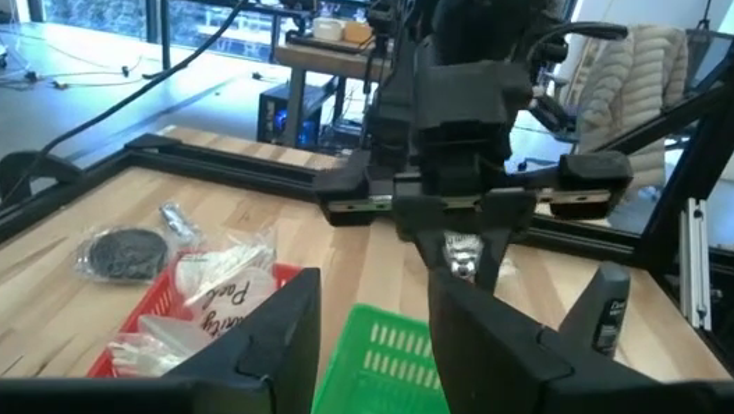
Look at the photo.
**Question:** What's the length of the vector from pixel x=241, y=205 to pixel x=308, y=117?
A. 1801 mm
B. 2798 mm
**Answer:** A

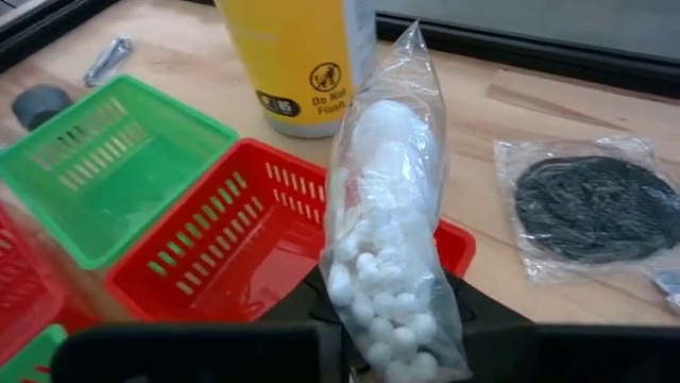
**Question:** What's the length of the vector from pixel x=90, y=77 to pixel x=22, y=268?
A. 235 mm
B. 111 mm
**Answer:** A

